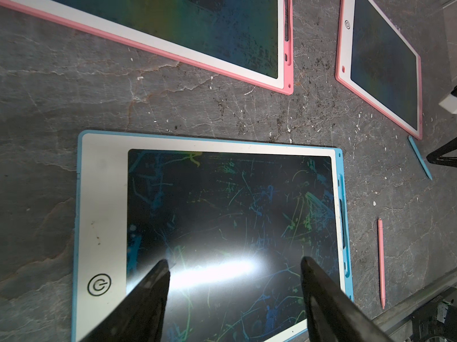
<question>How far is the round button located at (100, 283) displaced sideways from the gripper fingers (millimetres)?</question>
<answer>left by 90 mm</answer>
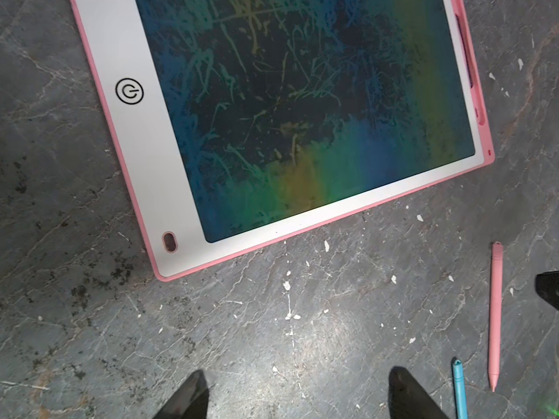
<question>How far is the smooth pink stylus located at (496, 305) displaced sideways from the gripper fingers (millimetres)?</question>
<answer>right by 174 mm</answer>
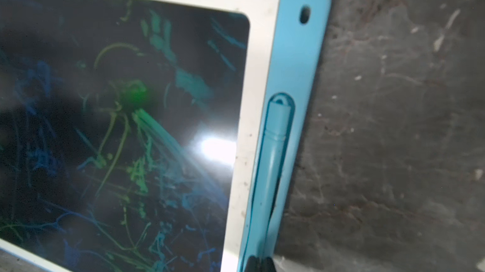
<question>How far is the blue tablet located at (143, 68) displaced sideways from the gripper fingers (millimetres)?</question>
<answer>left by 52 mm</answer>
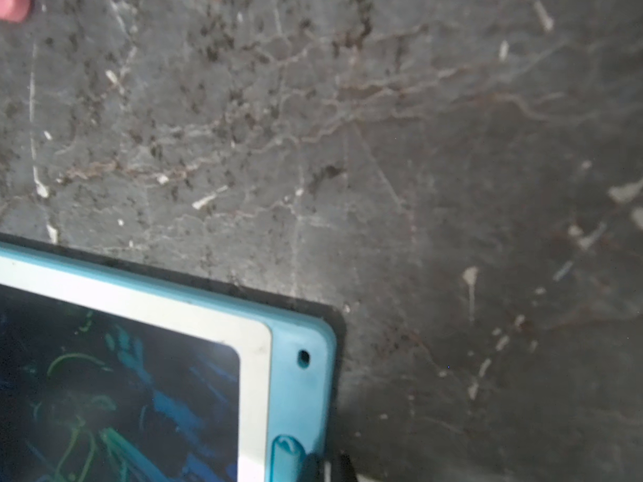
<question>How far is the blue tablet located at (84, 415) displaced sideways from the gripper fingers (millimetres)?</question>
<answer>left by 85 mm</answer>
